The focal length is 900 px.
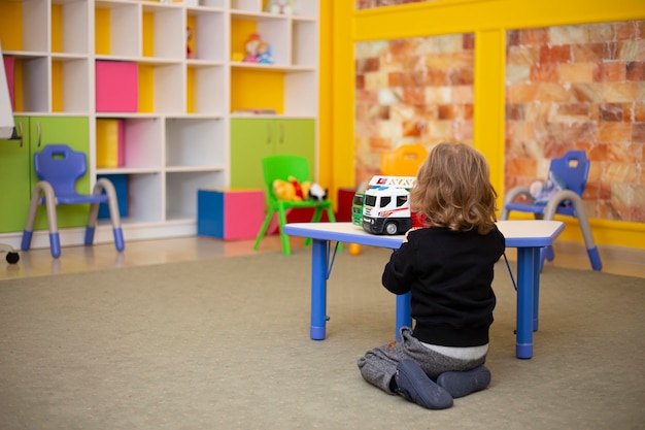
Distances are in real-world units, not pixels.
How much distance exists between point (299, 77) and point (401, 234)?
416 centimetres

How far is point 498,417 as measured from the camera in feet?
8.66

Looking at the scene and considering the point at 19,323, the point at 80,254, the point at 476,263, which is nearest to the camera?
the point at 476,263

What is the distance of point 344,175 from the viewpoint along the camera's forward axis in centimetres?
720

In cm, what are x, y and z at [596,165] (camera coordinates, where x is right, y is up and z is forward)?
(170, 31, 562)

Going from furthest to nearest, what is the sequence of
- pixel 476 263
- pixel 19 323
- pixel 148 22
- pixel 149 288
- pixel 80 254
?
1. pixel 148 22
2. pixel 80 254
3. pixel 149 288
4. pixel 19 323
5. pixel 476 263

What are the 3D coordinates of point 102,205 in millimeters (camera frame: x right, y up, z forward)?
(-1575, 66, 6477)

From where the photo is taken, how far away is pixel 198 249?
231 inches

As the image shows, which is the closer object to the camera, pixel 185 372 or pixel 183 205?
pixel 185 372

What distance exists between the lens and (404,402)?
2.77 metres

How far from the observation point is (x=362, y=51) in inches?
277

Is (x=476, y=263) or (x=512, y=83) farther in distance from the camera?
(x=512, y=83)

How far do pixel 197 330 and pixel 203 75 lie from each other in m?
3.46

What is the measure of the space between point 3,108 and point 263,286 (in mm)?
1883

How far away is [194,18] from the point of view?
678cm

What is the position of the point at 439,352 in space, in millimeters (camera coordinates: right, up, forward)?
(360, -422, 2783)

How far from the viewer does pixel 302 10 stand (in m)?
7.12

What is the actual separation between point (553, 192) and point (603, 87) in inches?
29.6

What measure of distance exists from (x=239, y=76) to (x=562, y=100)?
8.46 feet

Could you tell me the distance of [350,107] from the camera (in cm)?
712

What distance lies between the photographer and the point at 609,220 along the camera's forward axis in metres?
5.57

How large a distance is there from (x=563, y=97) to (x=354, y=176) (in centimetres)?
193

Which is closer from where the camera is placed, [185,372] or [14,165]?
[185,372]
